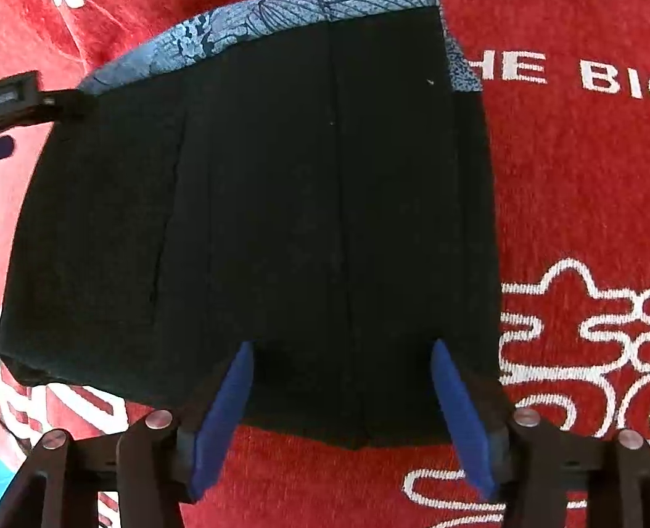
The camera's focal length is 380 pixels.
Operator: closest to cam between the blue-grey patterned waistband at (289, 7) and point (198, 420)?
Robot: point (198, 420)
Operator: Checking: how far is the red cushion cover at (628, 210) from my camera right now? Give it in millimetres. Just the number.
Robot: 148
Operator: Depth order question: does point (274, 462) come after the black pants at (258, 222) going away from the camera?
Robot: Yes.
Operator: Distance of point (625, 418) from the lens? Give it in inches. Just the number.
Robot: 5.1
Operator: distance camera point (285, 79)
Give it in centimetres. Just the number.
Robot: 13.8
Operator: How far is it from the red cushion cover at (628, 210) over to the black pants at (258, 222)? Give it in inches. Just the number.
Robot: 7.1
